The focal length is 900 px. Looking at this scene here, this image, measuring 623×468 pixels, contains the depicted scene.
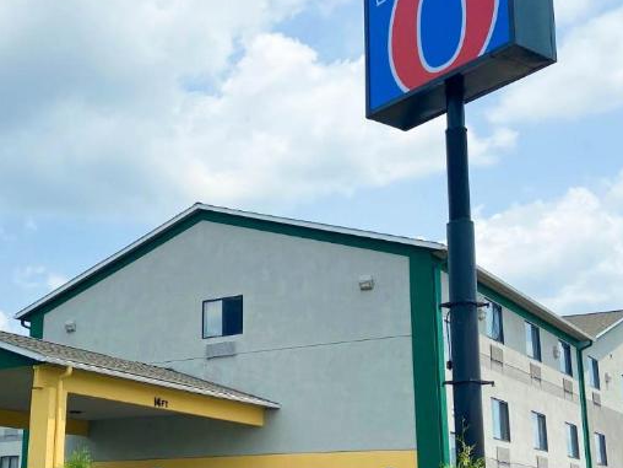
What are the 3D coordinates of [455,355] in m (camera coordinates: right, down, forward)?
(1.96, 1.68, 12.60)

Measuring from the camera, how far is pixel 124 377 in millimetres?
18421

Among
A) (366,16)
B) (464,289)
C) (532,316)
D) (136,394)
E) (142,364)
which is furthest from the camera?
(532,316)

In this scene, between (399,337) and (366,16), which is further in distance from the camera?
(399,337)

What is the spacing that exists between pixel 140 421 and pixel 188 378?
360 cm

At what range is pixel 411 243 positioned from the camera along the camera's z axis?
2237 cm

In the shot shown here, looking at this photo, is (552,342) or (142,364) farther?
(552,342)

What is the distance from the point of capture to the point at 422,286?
2218 centimetres

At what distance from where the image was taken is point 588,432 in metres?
33.4

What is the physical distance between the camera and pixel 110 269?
27656 mm

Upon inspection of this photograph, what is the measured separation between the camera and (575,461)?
31840mm

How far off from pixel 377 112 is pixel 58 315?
17030 mm

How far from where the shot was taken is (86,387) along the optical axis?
58.3 feet

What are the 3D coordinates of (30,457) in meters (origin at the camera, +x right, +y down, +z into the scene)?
(-5.21, 4.14, 16.12)

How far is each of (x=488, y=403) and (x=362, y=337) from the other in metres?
4.79

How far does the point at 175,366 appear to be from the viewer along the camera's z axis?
25.5 meters

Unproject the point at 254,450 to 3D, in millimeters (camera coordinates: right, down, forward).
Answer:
(-1496, 5709, 23551)

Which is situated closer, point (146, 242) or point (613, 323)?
point (146, 242)

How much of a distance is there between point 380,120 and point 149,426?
536 inches

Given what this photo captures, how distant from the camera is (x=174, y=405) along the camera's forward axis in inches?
803

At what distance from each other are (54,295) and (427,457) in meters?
13.4

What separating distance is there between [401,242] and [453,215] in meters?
9.24

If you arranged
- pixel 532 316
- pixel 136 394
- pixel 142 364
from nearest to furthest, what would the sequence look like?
pixel 136 394
pixel 142 364
pixel 532 316
